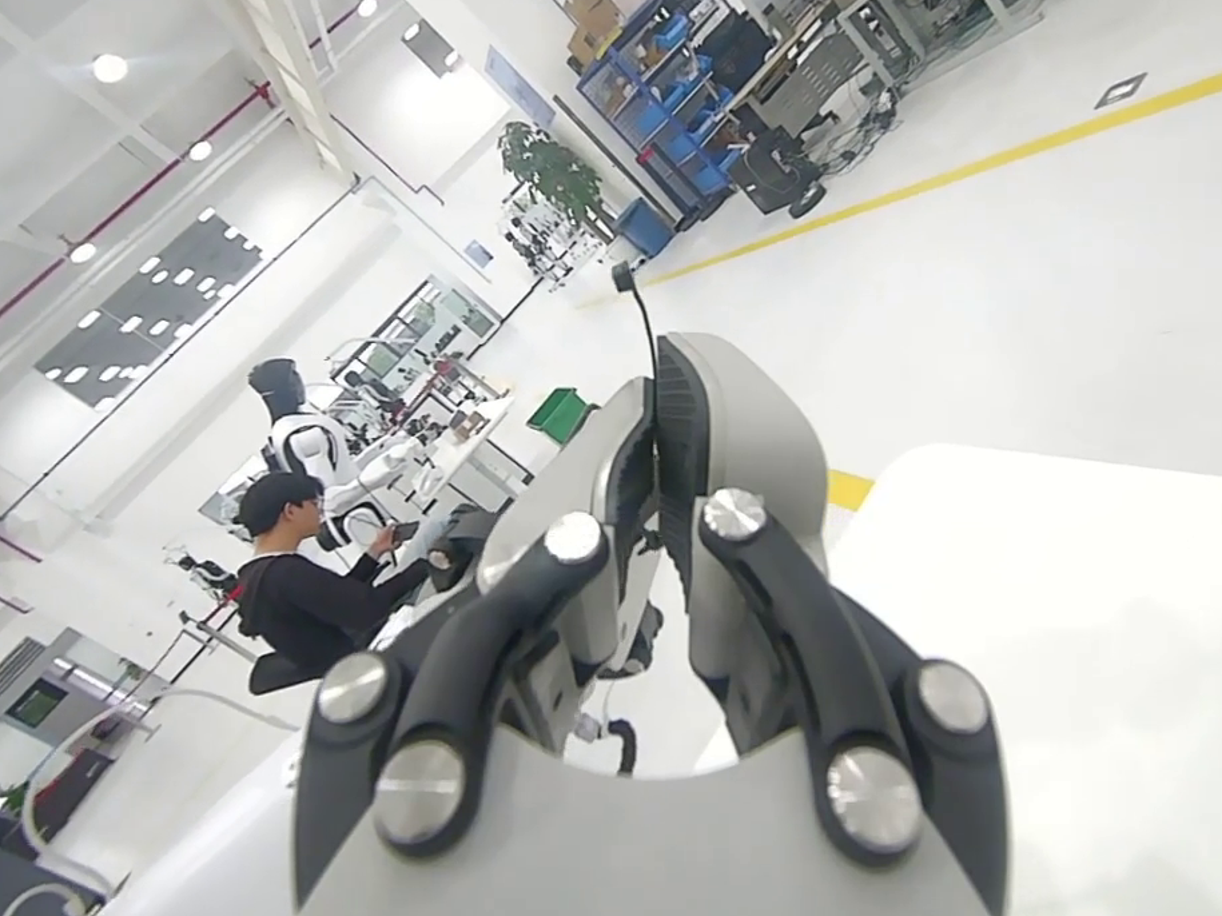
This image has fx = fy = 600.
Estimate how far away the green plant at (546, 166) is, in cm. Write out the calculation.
Real span ~ 108.4 cm
Edges: (501, 134), (601, 205)
Span in pixels = sqrt((601 - 501)**2 + (205 - 134)**2) = 123 px
Depth = focal length * real span / span in pixels = 600 * 108.4 / 123 = 528.8 cm
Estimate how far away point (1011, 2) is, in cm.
319.9
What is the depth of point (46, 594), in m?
5.82
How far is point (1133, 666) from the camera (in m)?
0.32
